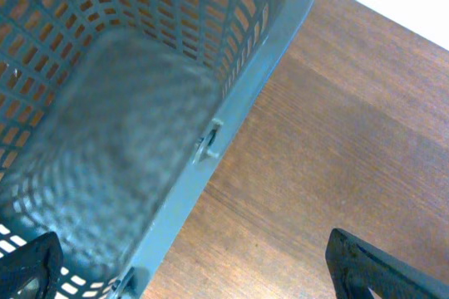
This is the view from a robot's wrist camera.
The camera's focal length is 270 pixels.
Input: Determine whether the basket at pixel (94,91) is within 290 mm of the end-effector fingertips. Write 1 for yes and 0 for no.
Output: 0
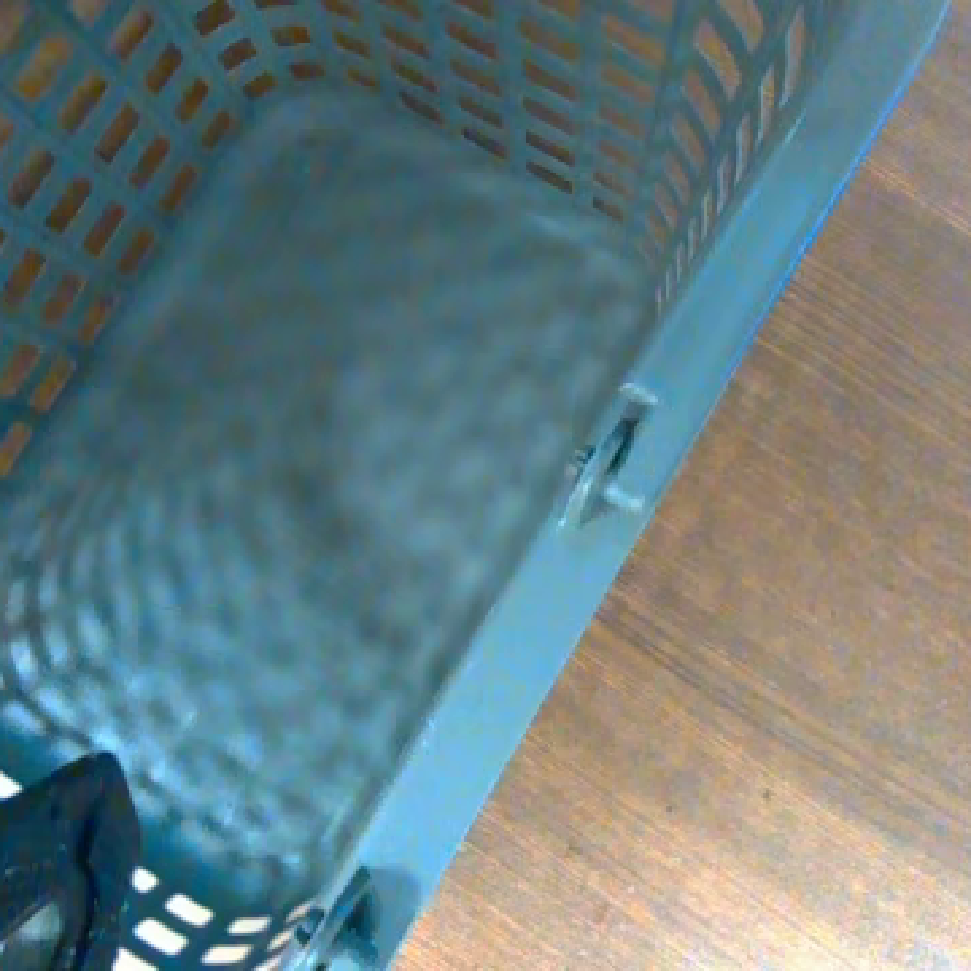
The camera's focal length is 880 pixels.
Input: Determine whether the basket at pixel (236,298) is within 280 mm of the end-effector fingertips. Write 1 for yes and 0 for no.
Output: 0
